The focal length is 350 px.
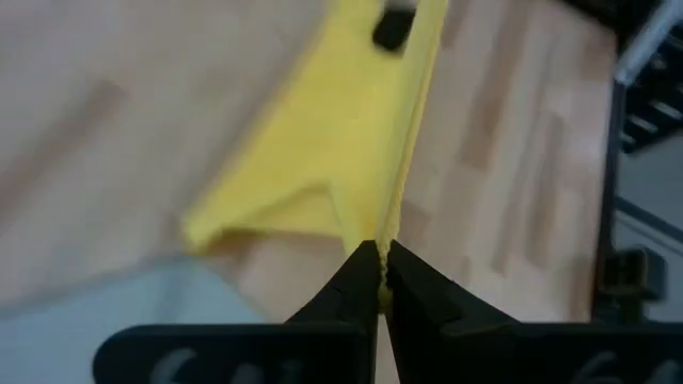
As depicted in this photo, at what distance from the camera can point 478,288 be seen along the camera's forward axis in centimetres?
33.0

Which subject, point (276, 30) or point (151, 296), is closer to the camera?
point (151, 296)

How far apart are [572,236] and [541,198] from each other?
0.051 m

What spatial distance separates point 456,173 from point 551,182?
122 millimetres

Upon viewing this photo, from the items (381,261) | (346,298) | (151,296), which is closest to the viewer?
(346,298)

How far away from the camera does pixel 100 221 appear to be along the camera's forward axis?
0.277m

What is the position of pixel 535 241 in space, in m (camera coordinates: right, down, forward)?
(0.201, 0.049, 0.363)

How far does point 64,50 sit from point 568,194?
546mm

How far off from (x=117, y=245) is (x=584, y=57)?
2.057 ft

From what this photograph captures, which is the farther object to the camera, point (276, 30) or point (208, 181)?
point (276, 30)

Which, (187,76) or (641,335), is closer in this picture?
(641,335)

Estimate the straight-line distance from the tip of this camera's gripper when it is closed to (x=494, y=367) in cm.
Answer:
7.1

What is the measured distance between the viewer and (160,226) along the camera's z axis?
28.5 cm

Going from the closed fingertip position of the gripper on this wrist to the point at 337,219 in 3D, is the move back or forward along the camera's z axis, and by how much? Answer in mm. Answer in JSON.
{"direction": "forward", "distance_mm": 211}

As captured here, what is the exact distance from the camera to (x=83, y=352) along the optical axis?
0.240m

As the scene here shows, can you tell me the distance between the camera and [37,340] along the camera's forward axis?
238mm

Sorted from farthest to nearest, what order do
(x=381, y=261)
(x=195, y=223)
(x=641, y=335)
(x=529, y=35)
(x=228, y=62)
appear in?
(x=529, y=35)
(x=228, y=62)
(x=195, y=223)
(x=381, y=261)
(x=641, y=335)

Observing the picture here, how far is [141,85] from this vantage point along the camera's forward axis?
0.327m

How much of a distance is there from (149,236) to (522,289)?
1.134 feet

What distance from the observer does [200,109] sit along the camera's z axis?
33.2 cm

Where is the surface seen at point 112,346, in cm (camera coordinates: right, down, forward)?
(-2.4, 1.6, 3.6)

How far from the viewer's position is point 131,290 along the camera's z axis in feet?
0.856

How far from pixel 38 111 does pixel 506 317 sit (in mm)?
389

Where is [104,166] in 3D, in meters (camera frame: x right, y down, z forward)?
(-0.206, -0.025, 0.292)

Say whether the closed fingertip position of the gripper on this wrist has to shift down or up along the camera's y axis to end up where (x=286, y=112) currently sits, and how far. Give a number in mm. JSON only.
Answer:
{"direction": "up", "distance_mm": 104}

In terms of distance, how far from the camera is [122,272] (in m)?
0.266

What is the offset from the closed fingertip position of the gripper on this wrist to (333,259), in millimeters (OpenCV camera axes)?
(-20, 38, 199)
